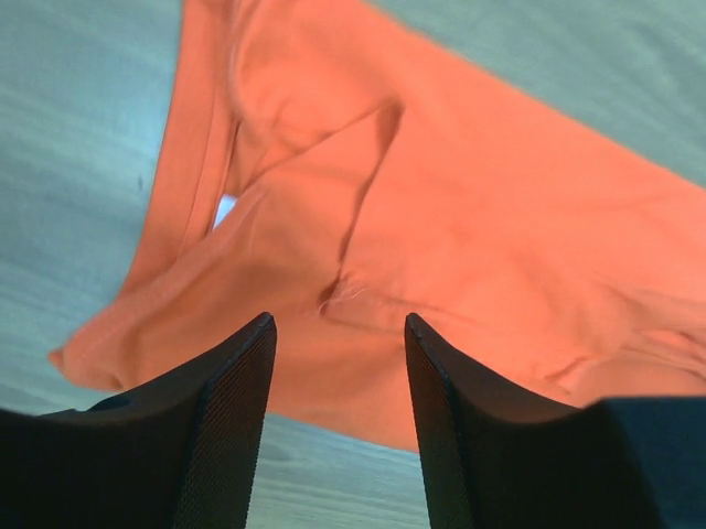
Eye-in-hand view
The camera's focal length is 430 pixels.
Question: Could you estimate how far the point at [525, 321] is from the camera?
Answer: Approx. 0.246 meters

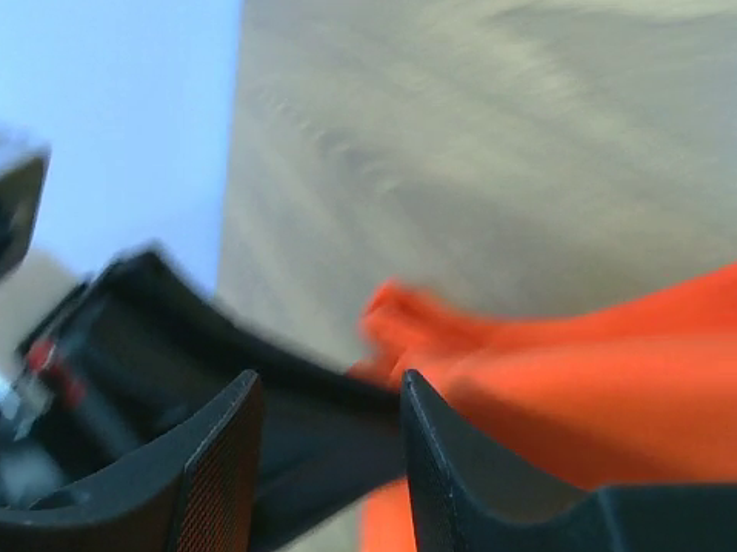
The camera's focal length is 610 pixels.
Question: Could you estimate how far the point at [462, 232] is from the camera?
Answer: Approx. 0.210 meters

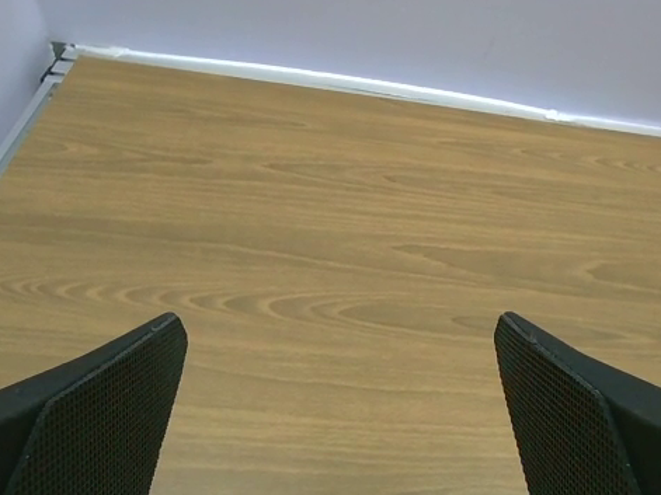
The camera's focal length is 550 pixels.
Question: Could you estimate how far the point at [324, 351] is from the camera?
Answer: Approx. 0.426 meters

